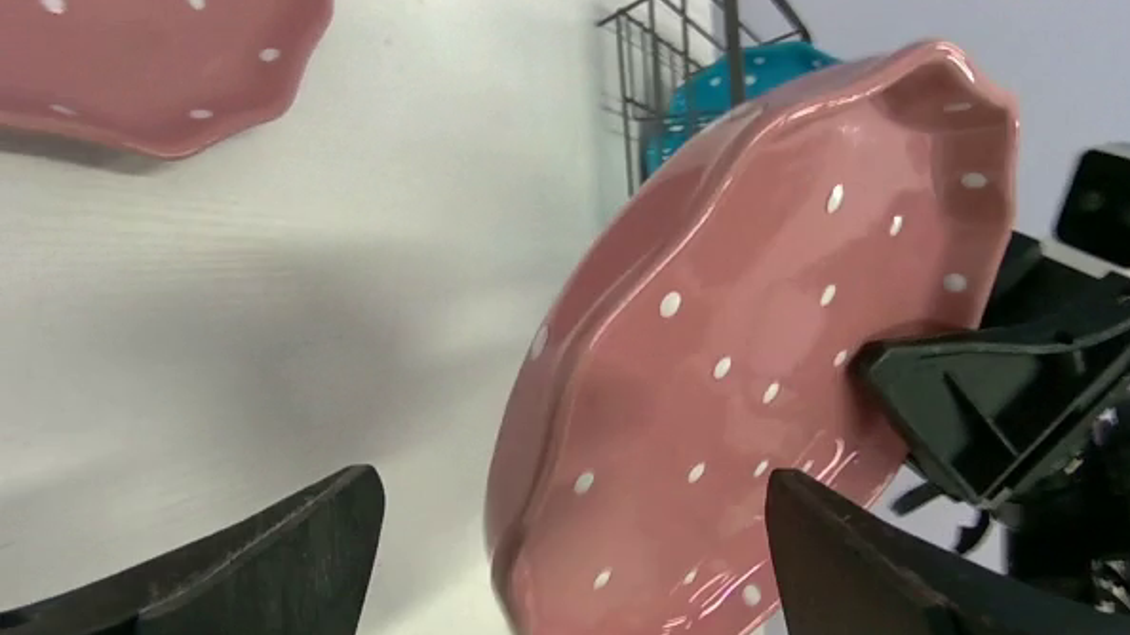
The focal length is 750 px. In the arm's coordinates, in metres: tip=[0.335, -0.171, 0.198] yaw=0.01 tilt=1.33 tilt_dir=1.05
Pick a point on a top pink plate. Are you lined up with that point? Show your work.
Top pink plate: at (155, 40)
Going straight down, the gripper lands at: (517, 480)
Gap right in the picture ≈ 0.007 m, ignoring height (the point only appears left of the landing spot because of the viewpoint)
Gap up in the picture ≈ 0.143 m
Picture right, in the arm's axes = (cos(yaw), sin(yaw)) = (cos(0.01), sin(0.01)) = (1.000, 0.010)
Picture up, in the arm's axes = (-sin(yaw), cos(yaw)) = (-0.010, 1.000)
Move = gap right · picture right + gap up · picture up = 0.007 · (1.000, 0.010) + 0.143 · (-0.010, 1.000) = (0.006, 0.143) m
New position = tip + move = (0.335, -0.171) + (0.006, 0.143) = (0.341, -0.028) m
Length of the move = √(0.006² + 0.143²) = 0.143 m
Lined up (within 0.02 m)? 0.143 ≥ 0.02, so no
